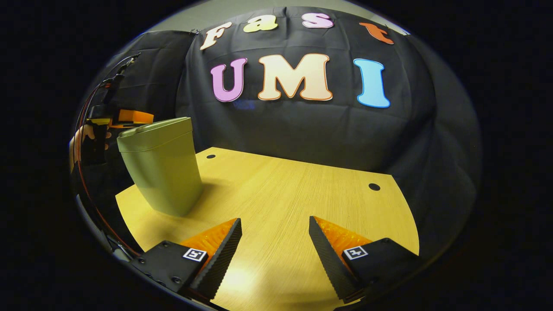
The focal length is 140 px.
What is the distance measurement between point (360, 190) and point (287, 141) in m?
0.426

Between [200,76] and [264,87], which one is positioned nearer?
[264,87]

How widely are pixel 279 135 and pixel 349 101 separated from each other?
38.8cm

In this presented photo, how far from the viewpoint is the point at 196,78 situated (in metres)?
0.707

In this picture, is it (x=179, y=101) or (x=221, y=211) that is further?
(x=179, y=101)

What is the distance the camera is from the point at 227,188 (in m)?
0.485

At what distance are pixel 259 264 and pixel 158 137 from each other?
1.217ft

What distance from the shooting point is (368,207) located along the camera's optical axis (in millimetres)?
361

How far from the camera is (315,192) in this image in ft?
1.506

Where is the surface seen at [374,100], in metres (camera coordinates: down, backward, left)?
(-0.333, -0.423, -0.434)

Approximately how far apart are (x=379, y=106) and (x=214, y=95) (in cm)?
89.9

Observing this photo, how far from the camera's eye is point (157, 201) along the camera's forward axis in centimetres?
29.6

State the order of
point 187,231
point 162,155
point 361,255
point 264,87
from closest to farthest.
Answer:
point 361,255
point 162,155
point 187,231
point 264,87

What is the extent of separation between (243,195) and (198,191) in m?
0.157

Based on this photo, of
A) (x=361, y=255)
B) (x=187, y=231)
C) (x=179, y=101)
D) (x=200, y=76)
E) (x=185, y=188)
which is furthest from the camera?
(x=179, y=101)

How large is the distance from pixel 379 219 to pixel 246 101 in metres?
0.828

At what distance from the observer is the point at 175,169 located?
30.7cm

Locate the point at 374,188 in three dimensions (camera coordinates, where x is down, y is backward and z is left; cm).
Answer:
(8.7, -45.0, -39.9)

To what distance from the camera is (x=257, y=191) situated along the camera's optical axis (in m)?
0.470

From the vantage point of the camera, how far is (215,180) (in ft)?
1.757

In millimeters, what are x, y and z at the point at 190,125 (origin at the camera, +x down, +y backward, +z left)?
(-140, -340, 234)

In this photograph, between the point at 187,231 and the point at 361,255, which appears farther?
the point at 187,231

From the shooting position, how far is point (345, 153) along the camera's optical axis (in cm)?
59.6
